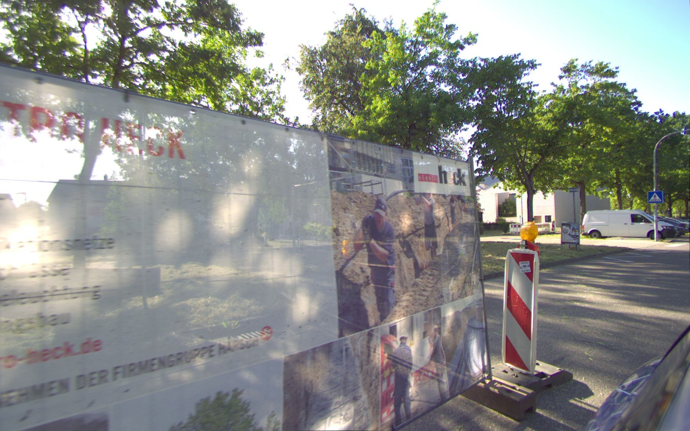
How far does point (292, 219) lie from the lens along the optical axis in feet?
5.96

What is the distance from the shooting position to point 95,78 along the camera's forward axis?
4.11 feet

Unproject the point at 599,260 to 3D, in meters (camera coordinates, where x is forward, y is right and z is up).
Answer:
(12.30, 8.93, -1.63)

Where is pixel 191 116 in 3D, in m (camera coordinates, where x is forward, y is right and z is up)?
(1.35, -0.57, 0.34)

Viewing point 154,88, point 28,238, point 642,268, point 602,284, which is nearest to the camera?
point 28,238

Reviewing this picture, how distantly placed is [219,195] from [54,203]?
52 centimetres

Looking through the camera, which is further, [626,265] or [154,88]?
[626,265]

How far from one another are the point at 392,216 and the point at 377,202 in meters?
0.17

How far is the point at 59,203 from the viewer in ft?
3.77

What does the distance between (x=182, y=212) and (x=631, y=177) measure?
46.2 meters

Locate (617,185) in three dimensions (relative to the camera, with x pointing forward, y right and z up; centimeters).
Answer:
(4260, 3316, 296)

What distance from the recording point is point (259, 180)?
151 centimetres

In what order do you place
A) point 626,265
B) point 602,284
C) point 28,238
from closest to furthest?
point 28,238, point 602,284, point 626,265

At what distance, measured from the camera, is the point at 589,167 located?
2767 cm

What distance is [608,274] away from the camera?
900 centimetres

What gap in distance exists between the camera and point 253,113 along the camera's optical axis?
1598 millimetres

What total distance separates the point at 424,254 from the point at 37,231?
12959mm

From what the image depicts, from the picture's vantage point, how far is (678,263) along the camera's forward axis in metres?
10.7

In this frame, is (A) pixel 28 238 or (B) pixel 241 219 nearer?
(A) pixel 28 238

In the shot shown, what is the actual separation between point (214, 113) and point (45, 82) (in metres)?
0.54

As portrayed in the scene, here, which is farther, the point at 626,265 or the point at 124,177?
the point at 626,265

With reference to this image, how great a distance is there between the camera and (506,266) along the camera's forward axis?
33.6ft

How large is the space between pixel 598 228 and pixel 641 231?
2.46 m
